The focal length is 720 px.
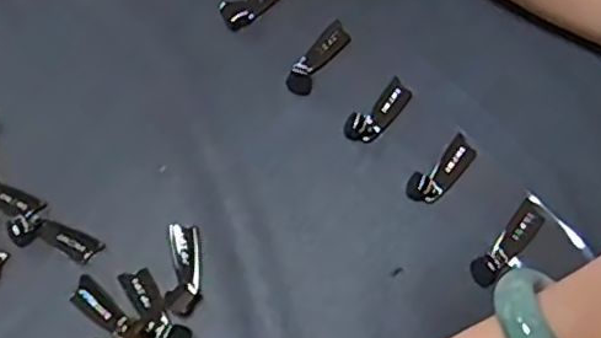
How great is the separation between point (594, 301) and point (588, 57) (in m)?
0.183

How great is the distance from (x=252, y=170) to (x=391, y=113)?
7.0 cm

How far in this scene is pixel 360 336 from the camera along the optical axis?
307 mm

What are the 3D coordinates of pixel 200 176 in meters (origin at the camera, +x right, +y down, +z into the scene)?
(-0.045, 0.003, 0.338)

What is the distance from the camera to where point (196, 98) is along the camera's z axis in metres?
0.349

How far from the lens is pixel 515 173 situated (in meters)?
0.321

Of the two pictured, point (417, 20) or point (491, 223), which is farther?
point (417, 20)

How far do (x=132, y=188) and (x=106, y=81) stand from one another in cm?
5.7

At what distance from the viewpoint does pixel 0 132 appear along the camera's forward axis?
358 mm

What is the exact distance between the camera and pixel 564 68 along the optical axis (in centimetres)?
33.6

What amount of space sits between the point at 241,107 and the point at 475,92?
0.369ft

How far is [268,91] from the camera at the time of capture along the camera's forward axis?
0.346 m

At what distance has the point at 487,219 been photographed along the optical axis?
0.317 m

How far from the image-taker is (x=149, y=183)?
1.123ft

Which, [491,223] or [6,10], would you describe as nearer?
[491,223]

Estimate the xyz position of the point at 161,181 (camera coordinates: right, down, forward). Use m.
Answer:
(-0.063, 0.005, 0.341)

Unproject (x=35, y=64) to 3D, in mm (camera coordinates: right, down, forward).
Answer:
(-129, -53, 368)

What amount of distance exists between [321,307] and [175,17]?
0.531 ft

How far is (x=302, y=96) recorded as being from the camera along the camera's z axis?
1.132ft

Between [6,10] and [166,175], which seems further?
[6,10]

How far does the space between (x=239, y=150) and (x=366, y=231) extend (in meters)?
0.070
